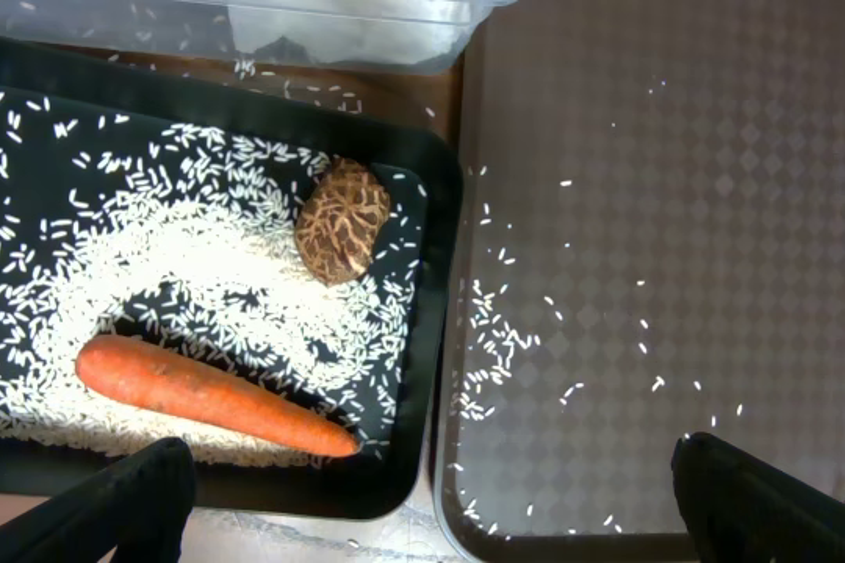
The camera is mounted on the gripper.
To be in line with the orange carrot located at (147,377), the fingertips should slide 13 centimeters to the left.
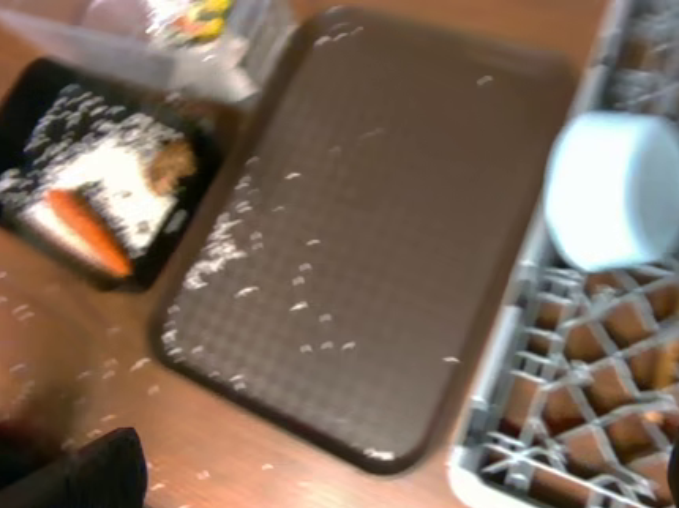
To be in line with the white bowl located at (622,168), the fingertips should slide 13 centimeters to the right.
